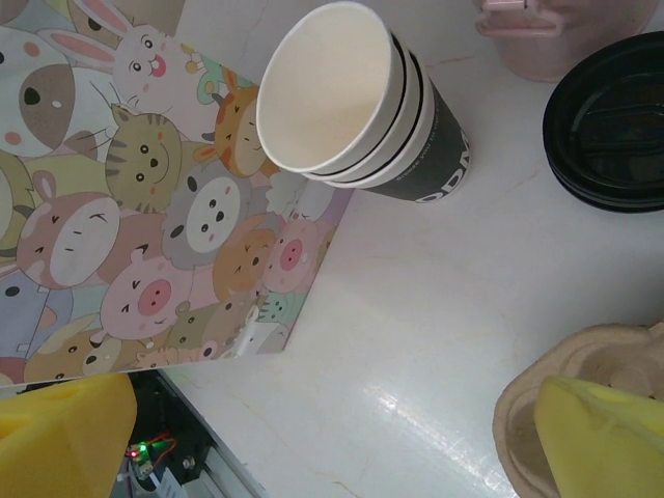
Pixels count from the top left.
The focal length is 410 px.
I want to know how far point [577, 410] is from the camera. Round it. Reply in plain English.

The distance from the camera to point [577, 410] is 8cm.

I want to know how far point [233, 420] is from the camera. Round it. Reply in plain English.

The distance from the camera to point [233, 420] is 42cm.

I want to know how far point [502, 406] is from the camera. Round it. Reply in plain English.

The distance from the camera to point [502, 406] is 21cm.

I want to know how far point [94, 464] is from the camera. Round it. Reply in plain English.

The distance from the camera to point [94, 464] is 8cm.

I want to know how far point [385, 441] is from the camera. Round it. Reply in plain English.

The distance from the camera to point [385, 441] is 32cm.

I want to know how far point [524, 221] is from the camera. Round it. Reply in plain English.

The distance from the camera to point [524, 221] is 27cm.

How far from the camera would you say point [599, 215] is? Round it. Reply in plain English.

The scene depth at point [599, 215] is 25cm.

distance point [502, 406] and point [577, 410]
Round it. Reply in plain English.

The real-world distance between point [502, 406] and point [577, 410] is approximately 15cm.

